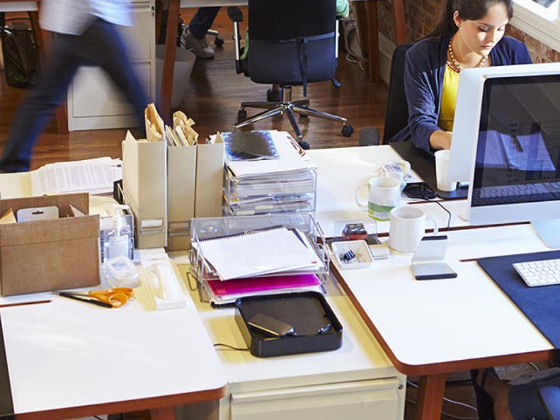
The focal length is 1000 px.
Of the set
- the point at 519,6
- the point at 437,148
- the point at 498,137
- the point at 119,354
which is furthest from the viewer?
the point at 519,6

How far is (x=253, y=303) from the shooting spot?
2.25 m

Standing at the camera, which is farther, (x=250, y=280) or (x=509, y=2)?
(x=509, y=2)

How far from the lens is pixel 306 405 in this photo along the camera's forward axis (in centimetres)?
205

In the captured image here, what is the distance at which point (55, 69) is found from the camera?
12.8 feet

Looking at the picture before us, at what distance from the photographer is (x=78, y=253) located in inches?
89.7

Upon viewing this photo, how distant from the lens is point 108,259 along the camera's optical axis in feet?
7.88

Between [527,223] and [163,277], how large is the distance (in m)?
1.02

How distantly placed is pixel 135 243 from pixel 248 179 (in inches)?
12.9

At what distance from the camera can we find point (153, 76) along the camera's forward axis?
5.12 meters

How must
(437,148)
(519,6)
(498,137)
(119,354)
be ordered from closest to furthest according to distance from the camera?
(119,354), (498,137), (437,148), (519,6)

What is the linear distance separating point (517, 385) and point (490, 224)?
0.44 meters

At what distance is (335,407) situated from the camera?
6.78 ft

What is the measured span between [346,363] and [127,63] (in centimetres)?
221

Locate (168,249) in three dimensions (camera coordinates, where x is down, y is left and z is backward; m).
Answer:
(0.10, 0.28, -2.53)

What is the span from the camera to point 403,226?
2.50 m

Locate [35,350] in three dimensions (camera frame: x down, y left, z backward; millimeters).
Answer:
(288, 501, -2049)

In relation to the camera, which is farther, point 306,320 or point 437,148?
point 437,148

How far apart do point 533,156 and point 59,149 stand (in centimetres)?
291

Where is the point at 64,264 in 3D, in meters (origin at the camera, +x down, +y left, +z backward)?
(0.12, 0.49, -2.27)

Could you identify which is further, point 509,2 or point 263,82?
point 263,82

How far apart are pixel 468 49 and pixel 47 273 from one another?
166cm

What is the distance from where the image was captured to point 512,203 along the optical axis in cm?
249
